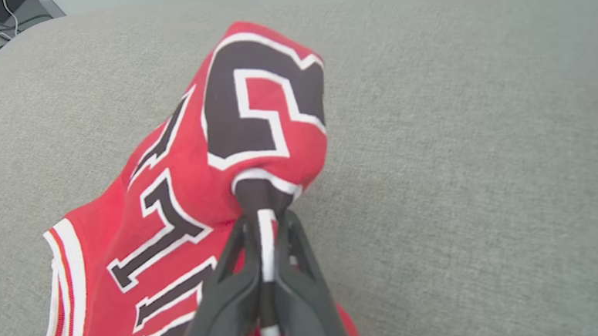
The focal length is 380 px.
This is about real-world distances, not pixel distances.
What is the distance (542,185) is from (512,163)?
0.061 ft

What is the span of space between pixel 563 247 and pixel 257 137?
0.498ft

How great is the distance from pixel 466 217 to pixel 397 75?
118 mm

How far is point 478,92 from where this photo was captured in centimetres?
24.6

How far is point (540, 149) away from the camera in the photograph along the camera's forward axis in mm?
211

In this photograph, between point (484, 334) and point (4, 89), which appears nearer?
point (484, 334)

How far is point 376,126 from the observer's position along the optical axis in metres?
0.257

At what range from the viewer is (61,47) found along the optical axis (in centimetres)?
42.7

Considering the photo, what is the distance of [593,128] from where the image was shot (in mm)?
208

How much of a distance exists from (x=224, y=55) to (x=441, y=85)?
0.593ft

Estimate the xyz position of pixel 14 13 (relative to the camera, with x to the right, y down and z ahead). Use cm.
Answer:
(-101.8, -55.8, 127.8)

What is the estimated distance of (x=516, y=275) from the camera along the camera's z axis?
6.91 inches

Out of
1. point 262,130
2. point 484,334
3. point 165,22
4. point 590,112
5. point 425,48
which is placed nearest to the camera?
point 262,130

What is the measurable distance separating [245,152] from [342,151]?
152mm

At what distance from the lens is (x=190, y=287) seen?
12.6 cm

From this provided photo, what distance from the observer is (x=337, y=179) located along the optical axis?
0.800 ft

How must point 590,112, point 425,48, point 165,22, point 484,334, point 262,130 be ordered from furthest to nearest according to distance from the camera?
point 165,22 > point 425,48 > point 590,112 > point 484,334 > point 262,130

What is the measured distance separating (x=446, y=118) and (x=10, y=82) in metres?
0.475

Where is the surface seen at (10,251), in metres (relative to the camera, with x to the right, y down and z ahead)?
(-0.230, 0.066, 0.277)

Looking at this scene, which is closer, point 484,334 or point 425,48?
point 484,334

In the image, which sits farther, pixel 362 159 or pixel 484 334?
pixel 362 159

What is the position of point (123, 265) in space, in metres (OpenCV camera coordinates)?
(-0.074, 0.041, 0.153)

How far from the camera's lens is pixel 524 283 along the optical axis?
0.565ft
